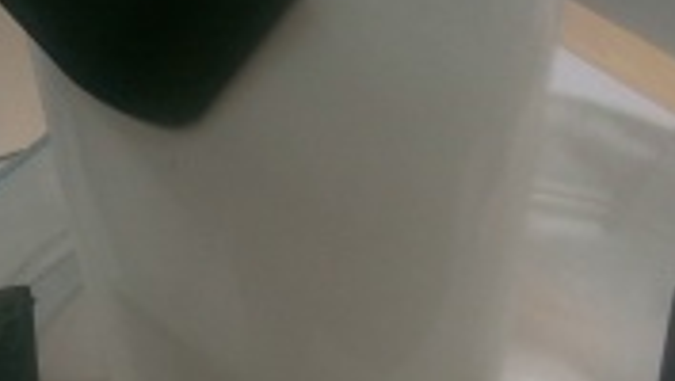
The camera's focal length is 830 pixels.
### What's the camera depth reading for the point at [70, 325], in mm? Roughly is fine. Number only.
218

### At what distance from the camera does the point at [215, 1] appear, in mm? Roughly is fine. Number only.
74

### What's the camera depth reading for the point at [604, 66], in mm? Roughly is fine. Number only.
526

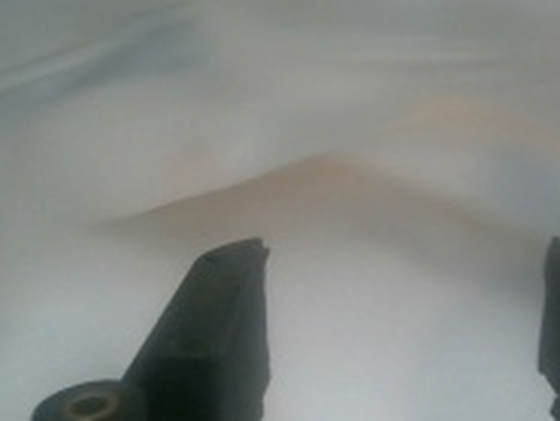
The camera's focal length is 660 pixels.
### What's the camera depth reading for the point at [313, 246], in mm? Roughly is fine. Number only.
268

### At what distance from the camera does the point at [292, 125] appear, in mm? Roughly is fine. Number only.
294

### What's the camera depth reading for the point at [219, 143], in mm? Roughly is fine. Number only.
299

